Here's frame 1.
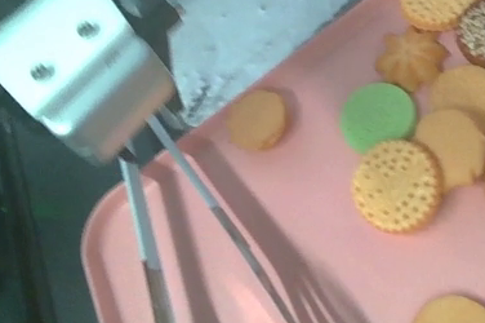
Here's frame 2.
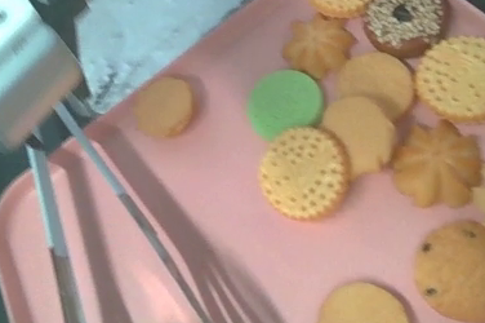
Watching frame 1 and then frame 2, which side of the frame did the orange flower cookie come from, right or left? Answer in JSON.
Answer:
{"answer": "right"}
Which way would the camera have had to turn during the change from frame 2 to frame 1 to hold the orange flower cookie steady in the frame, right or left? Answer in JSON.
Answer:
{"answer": "right"}
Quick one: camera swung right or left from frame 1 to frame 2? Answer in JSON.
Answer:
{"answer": "right"}
